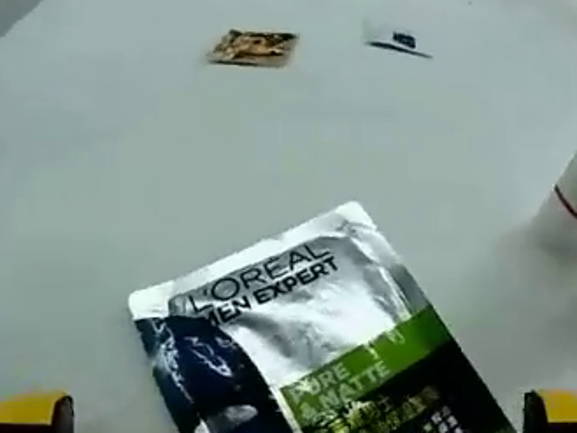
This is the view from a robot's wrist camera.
the white round table @ [48, 198] distance to camera (cm)	19.1
camera-nearest of the point at [572, 342] and the small snack packet @ [255, 44]	point at [572, 342]
Euclidean distance the point at [432, 269] to the small card @ [395, 35] (cm)	25.6
